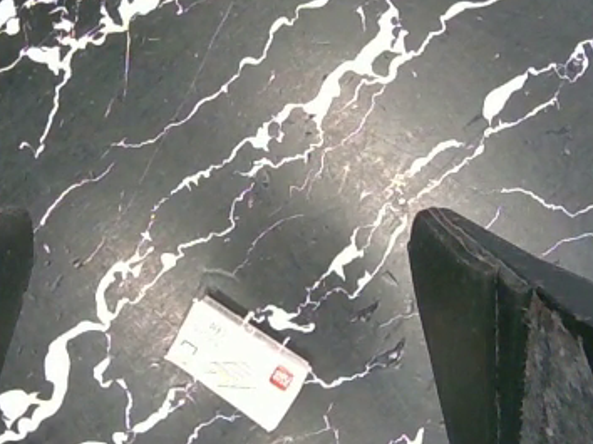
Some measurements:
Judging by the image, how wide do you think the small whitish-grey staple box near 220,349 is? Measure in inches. approximately 1.2 in
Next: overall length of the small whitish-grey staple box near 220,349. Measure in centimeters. approximately 5.5 cm
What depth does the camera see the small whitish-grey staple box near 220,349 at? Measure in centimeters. approximately 27.4 cm
